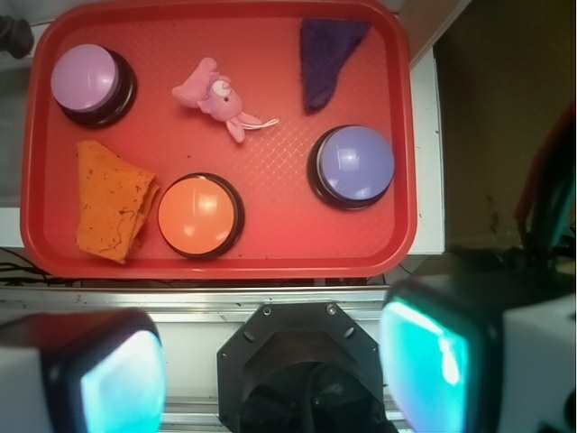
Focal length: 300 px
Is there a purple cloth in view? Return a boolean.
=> true
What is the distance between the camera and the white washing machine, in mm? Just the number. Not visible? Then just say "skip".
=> skip
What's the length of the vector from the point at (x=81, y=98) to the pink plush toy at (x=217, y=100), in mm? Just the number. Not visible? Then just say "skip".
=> 136
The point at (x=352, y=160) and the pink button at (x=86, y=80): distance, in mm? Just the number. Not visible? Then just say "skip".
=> 272
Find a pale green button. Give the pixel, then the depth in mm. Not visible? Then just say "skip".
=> skip
